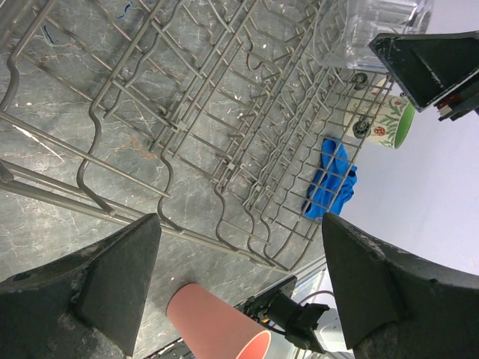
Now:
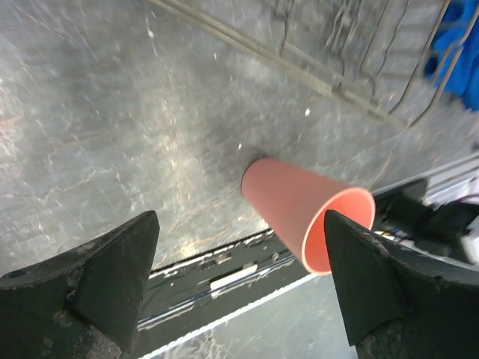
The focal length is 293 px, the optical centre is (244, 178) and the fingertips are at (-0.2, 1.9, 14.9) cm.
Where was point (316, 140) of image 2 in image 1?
[227, 264]
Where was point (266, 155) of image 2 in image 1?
[190, 282]
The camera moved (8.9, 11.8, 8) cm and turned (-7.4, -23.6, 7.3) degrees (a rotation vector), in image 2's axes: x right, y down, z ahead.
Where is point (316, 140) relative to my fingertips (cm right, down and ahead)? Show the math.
Same point in image 1: (227, 264)
Lens distortion: small
Without the rotation = (227, 264) rotated by (7.4, 23.6, -7.3) degrees = (360, 222)
Disparity in y = 222 - 140 = 82 px
Pixels from centre = 222 - 178 = 44 px
Depth = (focal length * move down - pixels from centre * move ahead) / disparity = (293 * 11.8 - 44 * 8) / 82 = (3457.4 - 352) / 82 = 3105.4 / 82 = 37.9 cm
Right of the camera = (x - centre x) * depth / focal length = (316 - 244) * 37.9 / 293 = 9.3 cm
Down from the camera = (y - centre y) * depth / focal length = (140 - 178) * 37.9 / 293 = -4.9 cm
From the fingertips = (right, down, depth) - fingertips = (9.3, -4.9, 37.9) - (-0.2, 1.9, 14.9) = (9.5, -6.8, 23.0) cm
Is that point where the fingertips would close? no
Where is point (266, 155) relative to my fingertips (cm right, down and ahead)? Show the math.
Same point in image 1: (190, 282)
Lens distortion: small
Without the rotation = (190, 282) rotated by (7.4, 23.6, -7.3) degrees = (323, 240)
Disparity in y = 240 - 155 = 85 px
Pixels from centre = 240 - 178 = 62 px
Depth = (focal length * move down - pixels from centre * move ahead) / disparity = (293 * 11.8 - 62 * 8) / 85 = (3457.4 - 496) / 85 = 2961.4 / 85 = 34.8 cm
Right of the camera = (x - centre x) * depth / focal length = (266 - 244) * 34.8 / 293 = 2.6 cm
Down from the camera = (y - centre y) * depth / focal length = (155 - 178) * 34.8 / 293 = -2.7 cm
From the fingertips = (right, down, depth) - fingertips = (2.6, -2.7, 34.8) - (-0.2, 1.9, 14.9) = (2.8, -4.6, 19.9) cm
Is that point where the fingertips would close? no
